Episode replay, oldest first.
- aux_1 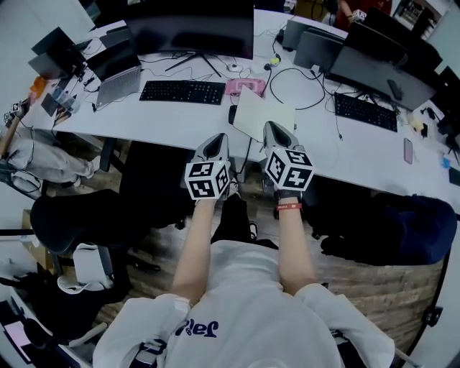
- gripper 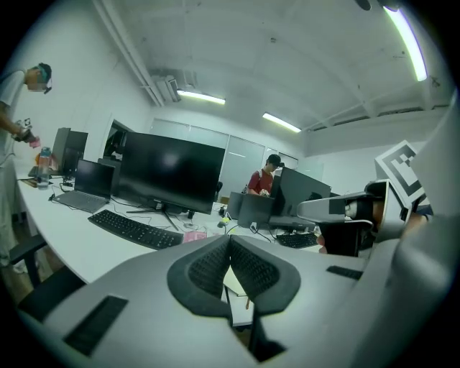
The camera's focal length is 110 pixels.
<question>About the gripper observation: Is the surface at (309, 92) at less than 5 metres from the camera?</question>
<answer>Yep.</answer>
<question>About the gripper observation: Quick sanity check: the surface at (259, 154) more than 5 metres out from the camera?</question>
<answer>Nope.</answer>
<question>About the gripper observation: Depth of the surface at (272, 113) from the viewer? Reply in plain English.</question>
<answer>Roughly 3.53 metres from the viewpoint.</answer>
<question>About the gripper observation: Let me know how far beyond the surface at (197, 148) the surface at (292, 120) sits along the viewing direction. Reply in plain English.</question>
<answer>The surface at (292, 120) is 3.01 metres farther back.</answer>
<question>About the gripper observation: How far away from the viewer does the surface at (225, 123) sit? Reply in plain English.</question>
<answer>I'd estimate 3.36 metres.</answer>
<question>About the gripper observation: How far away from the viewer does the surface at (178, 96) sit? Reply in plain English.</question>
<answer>Close to 2.80 metres.</answer>
